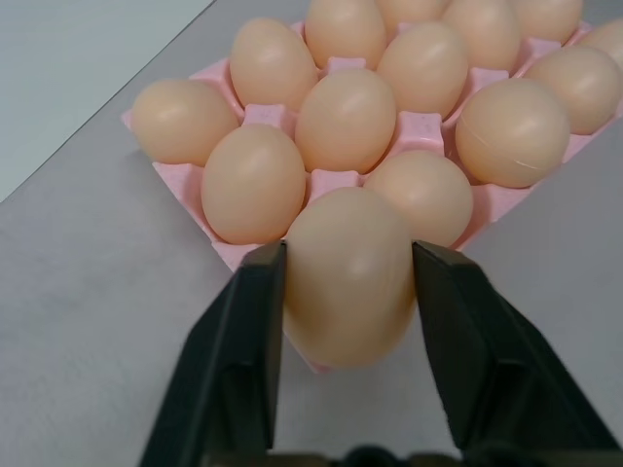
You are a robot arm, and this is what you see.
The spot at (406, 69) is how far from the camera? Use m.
0.153 m.
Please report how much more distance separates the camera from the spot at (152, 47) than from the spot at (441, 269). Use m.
0.147 m.
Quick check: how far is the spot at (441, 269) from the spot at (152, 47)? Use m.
0.229 m.
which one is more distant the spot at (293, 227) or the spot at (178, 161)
The spot at (178, 161).
